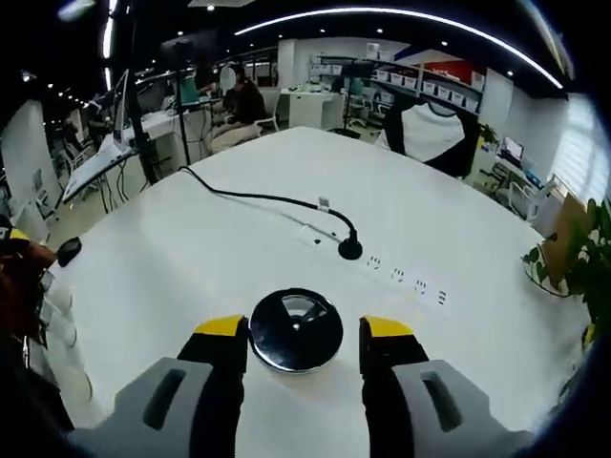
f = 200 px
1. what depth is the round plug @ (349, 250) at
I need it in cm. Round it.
29 centimetres
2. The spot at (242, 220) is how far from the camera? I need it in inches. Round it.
14 inches
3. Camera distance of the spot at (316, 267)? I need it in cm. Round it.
29 centimetres
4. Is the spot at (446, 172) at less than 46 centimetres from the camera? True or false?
false
